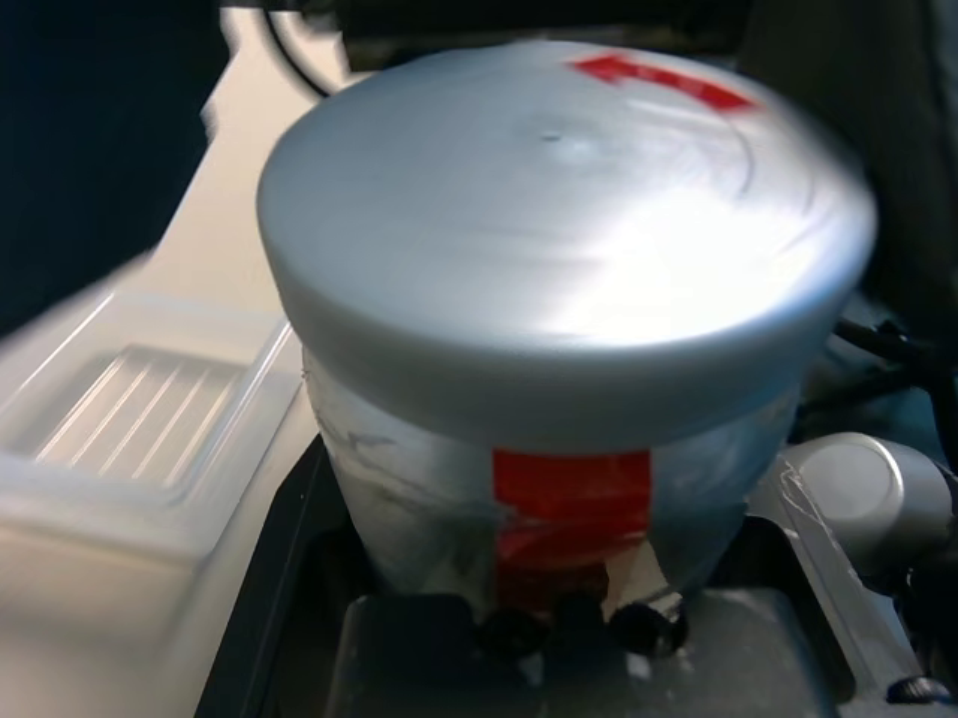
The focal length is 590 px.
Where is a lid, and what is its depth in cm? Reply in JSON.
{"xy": [574, 247], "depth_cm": 5.7}
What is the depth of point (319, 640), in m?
0.077
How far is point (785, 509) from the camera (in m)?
0.080
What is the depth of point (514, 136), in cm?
6.8
